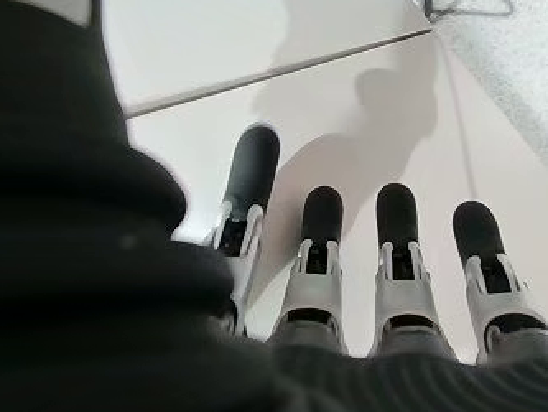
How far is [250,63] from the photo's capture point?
19.7cm

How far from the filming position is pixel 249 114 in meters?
0.18

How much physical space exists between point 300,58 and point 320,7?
70 mm

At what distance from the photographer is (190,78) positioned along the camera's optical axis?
166 millimetres

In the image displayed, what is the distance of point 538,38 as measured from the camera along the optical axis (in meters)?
0.52

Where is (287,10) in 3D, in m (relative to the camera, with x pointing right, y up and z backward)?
(0.006, 0.096, -0.245)

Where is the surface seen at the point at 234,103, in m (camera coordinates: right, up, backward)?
(-0.013, 0.035, -0.176)

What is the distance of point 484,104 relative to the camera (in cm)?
44.5

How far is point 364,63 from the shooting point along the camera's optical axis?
0.28m

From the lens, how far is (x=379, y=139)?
0.797 ft

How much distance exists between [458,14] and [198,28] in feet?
1.49

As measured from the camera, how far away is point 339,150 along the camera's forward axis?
0.21m

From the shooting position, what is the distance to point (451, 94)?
15.04 inches

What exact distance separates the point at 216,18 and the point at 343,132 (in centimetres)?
7.1

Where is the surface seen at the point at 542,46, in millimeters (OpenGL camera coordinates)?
(292, 170, -519)
